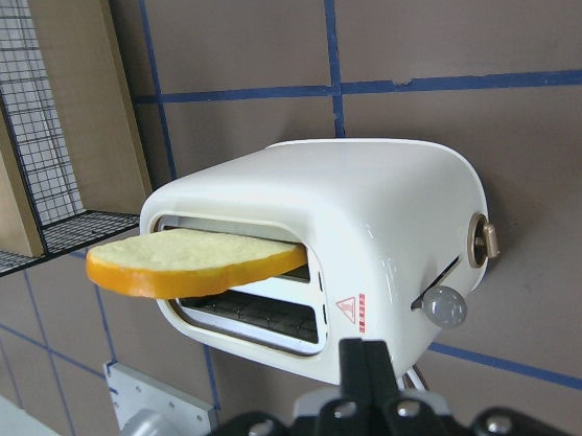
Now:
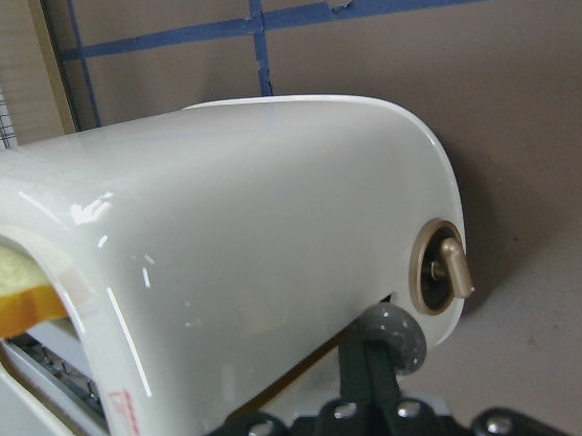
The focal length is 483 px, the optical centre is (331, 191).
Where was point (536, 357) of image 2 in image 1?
[529, 295]
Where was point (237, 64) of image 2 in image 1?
[316, 115]
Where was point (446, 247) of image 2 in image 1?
[486, 228]
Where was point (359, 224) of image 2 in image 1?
[446, 215]
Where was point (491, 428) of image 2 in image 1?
on the gripper
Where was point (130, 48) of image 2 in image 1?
[214, 98]
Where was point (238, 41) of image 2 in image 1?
[319, 99]
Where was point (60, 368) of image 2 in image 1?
[242, 318]
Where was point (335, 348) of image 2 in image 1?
[442, 280]
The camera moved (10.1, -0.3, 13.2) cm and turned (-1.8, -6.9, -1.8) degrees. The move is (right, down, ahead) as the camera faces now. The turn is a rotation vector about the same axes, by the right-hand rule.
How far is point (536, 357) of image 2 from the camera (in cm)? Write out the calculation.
Same point in image 1: (529, 295)
Lens distortion: small
With the camera's turn undone = (529, 295) rotated by (1.8, 6.9, 1.8) degrees = (596, 292)
Disparity in y = 292 − 357 = -65 px
Pixels from centre = 292 − 191 = 101 px
Depth = (focal length × move down − pixels from centre × move ahead) / disparity = (483 × (-0.3) − 101 × 13.2) / (-65) = (-144.9 − 1333.2) / (-65) = -1478.1 / (-65) = 22.7 cm
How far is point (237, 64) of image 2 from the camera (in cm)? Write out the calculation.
Same point in image 1: (316, 115)
Lens distortion: small
With the camera's turn undone = (316, 115) rotated by (1.8, 6.9, 1.8) degrees = (377, 100)
Disparity in x = 377 − 237 = 140 px
Pixels from centre = 377 − 331 = 46 px
Depth = (focal length × move right − pixels from centre × move ahead) / disparity = (483 × 10.1 − 46 × 13.2) / 140 = (4878.3 − 607.2) / 140 = 4271.1 / 140 = 30.5 cm
